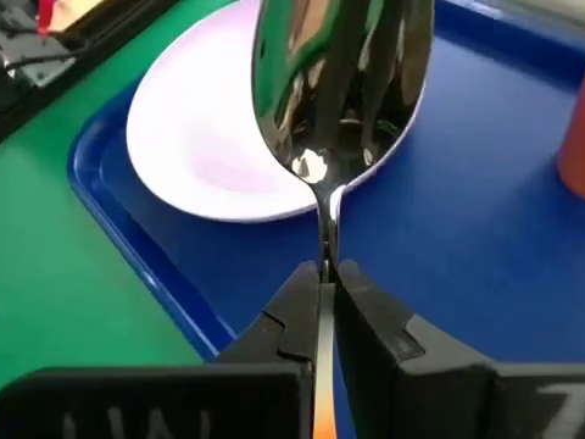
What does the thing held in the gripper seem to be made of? It seems to be made of shiny, polished metal.
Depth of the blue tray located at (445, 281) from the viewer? 9.9 inches
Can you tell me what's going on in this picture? A black gripper is holding a shiny spoon over a blue tray with a pale plate on it, with a green surface to the left and part of a red object at the right edge.
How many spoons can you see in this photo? There is one spoon.
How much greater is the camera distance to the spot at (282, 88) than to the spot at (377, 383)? 1.4 inches
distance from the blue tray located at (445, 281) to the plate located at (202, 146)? 8.7 inches
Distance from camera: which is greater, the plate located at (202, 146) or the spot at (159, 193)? the plate located at (202, 146)
